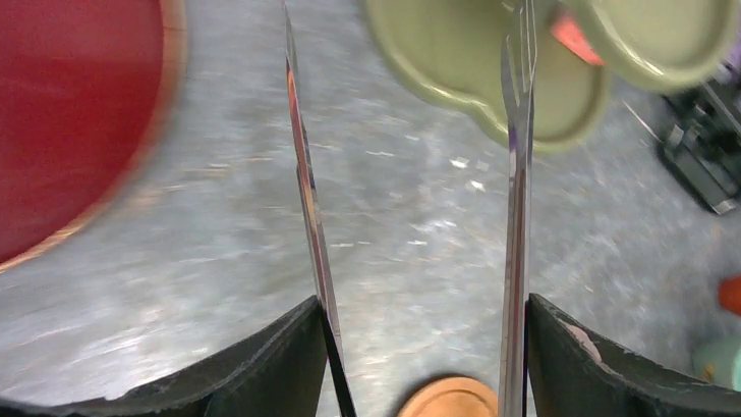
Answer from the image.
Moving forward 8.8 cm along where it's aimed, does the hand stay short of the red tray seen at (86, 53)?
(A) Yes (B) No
A
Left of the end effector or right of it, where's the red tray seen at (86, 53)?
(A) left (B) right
A
